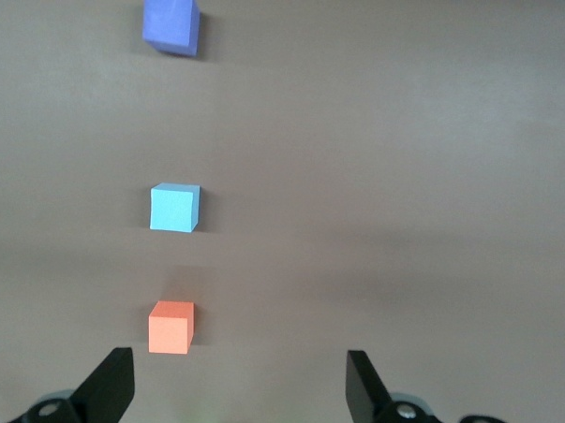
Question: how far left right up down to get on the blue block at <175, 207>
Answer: Left by 11.5 cm / up by 4.5 cm.

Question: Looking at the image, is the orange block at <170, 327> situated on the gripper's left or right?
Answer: Left.

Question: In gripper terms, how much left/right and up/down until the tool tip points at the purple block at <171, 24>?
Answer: Left by 10.8 cm / up by 28.1 cm.

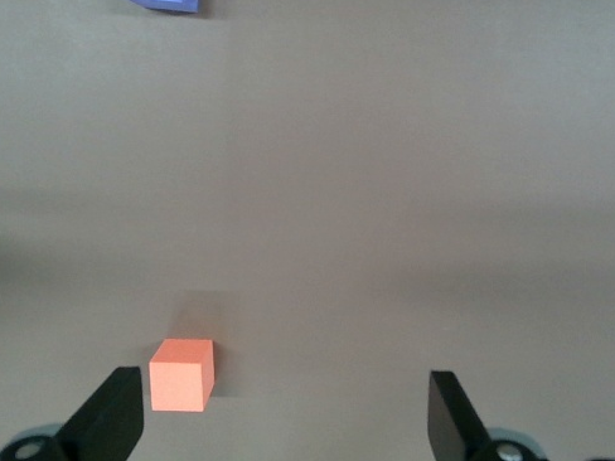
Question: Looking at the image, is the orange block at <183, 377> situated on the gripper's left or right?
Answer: Left.

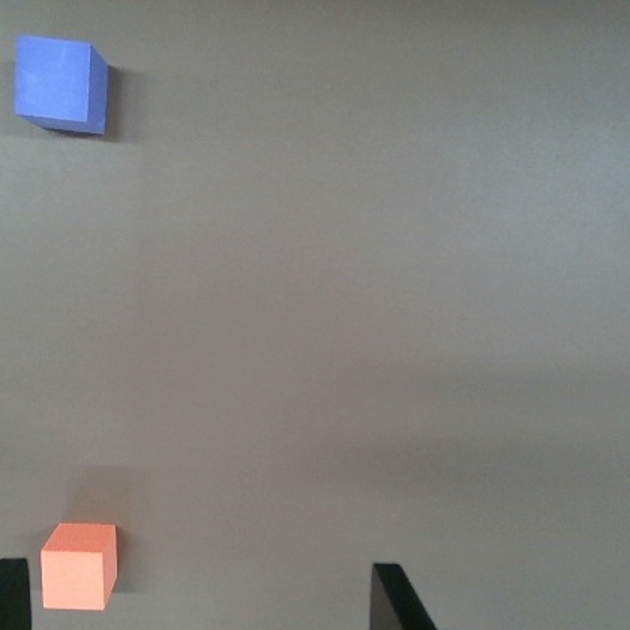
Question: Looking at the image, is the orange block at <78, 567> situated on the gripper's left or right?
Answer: Left.

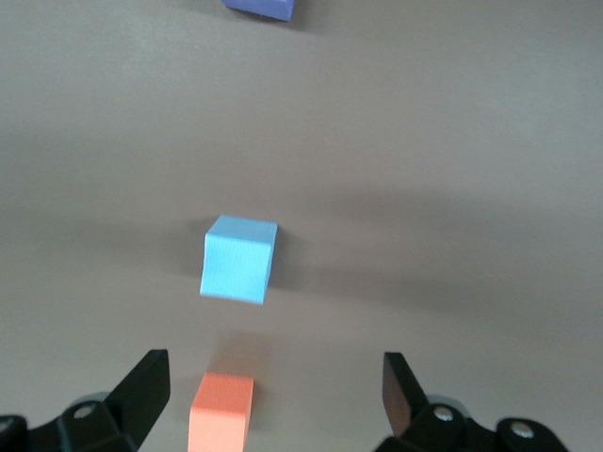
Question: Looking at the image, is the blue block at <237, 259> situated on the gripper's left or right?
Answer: Left.

